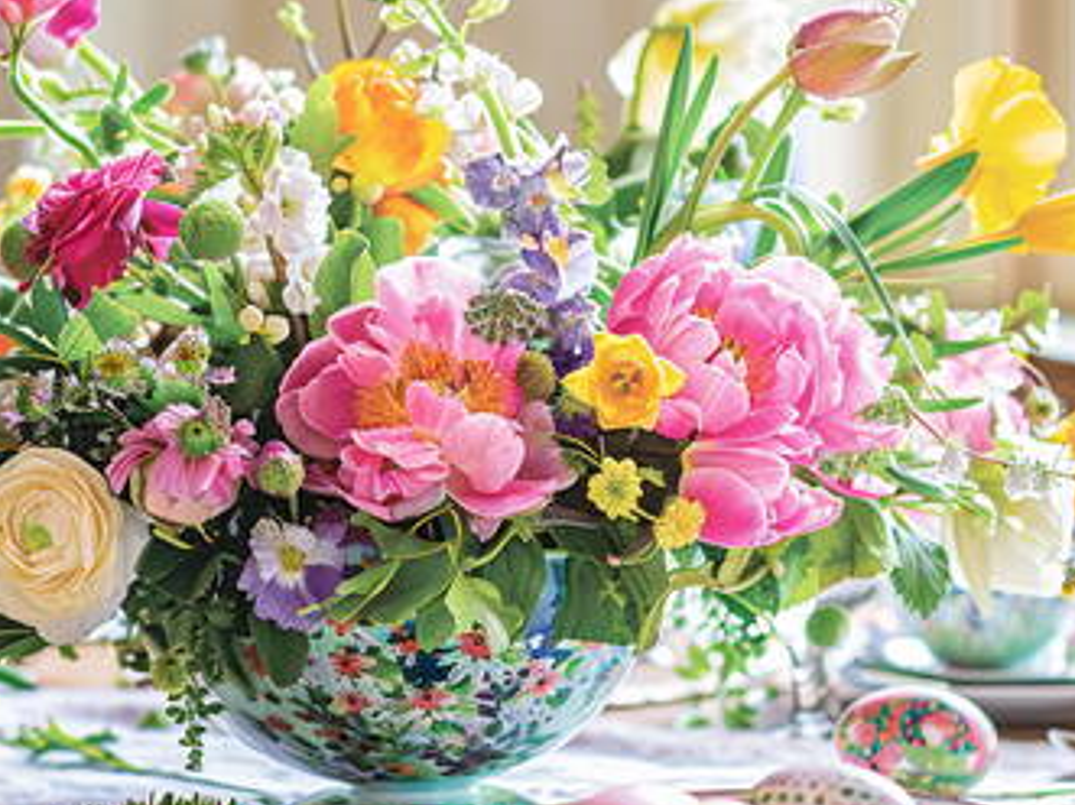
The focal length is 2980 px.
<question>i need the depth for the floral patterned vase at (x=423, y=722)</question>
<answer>120.9 cm</answer>
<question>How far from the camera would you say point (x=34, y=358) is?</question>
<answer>114.6 cm</answer>
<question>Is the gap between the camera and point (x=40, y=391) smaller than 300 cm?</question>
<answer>yep</answer>
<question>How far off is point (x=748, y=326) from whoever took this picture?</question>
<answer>108.9 cm</answer>
